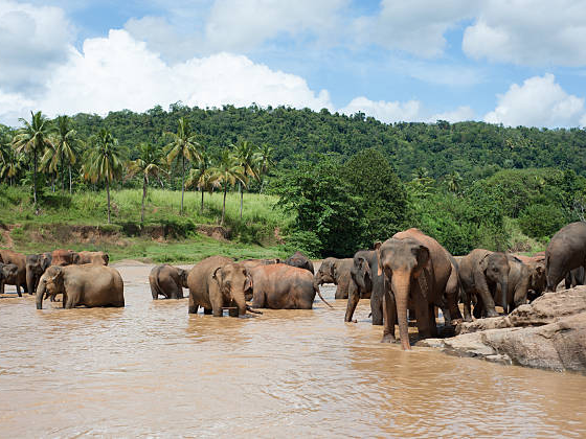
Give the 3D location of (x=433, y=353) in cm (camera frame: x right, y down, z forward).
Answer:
(217, 208, 972)

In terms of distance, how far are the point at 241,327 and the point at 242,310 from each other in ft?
3.90

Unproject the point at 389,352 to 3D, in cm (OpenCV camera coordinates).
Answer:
(152, 209, 986)

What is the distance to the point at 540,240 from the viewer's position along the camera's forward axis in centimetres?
5811

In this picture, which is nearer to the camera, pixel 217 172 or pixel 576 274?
pixel 576 274

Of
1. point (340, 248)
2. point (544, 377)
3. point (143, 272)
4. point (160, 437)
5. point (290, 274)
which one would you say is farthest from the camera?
point (340, 248)

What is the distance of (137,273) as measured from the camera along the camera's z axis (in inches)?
1420

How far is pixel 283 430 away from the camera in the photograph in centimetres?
596

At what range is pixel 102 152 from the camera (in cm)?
5875

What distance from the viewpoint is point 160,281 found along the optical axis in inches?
803

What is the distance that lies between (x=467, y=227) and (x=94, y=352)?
46.7 m

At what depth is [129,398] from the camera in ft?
23.3

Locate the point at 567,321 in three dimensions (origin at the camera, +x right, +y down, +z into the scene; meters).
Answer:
(3.72, 1.38, 8.51)

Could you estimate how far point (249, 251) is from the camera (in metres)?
54.7

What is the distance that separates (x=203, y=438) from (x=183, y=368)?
10.9 feet

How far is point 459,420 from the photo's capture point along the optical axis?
20.4 feet

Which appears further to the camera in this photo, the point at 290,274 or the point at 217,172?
the point at 217,172

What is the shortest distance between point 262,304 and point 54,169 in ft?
197

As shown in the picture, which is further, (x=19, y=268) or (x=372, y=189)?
(x=372, y=189)

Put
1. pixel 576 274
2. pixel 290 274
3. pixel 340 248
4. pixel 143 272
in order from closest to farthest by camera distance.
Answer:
pixel 576 274 < pixel 290 274 < pixel 143 272 < pixel 340 248

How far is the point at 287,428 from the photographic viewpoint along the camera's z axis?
19.8 ft

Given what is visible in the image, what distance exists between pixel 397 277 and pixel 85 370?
15.4 feet

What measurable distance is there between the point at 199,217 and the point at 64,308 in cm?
5181
